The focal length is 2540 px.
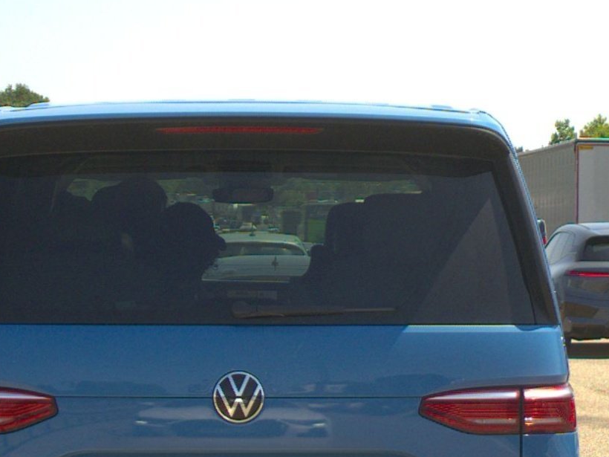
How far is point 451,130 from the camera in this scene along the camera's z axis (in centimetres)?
649

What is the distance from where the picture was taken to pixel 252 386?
630cm

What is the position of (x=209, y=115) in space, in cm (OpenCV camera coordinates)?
(-25, -29, 666)

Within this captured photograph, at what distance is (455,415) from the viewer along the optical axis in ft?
20.8

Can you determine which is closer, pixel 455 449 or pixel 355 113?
pixel 455 449

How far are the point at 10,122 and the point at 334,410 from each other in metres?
1.36

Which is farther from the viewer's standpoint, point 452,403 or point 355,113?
point 355,113

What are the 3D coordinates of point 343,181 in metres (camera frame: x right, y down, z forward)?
(0.10, -0.12, 6.40)

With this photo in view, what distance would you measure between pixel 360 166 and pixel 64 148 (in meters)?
0.75

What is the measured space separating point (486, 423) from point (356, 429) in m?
0.32

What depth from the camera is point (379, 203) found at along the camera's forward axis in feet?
21.2

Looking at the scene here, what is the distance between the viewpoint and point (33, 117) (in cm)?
658

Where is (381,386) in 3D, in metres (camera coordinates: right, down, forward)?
(0.19, 0.39, 6.34)

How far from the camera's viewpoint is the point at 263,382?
6.31 meters

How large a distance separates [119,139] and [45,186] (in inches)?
8.9

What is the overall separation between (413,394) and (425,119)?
3.23 ft

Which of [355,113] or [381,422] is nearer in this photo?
[381,422]

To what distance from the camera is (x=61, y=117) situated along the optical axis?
6875 mm

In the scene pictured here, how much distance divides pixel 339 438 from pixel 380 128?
30.4 inches

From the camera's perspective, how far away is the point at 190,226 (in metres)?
6.86

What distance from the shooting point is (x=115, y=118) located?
695 cm
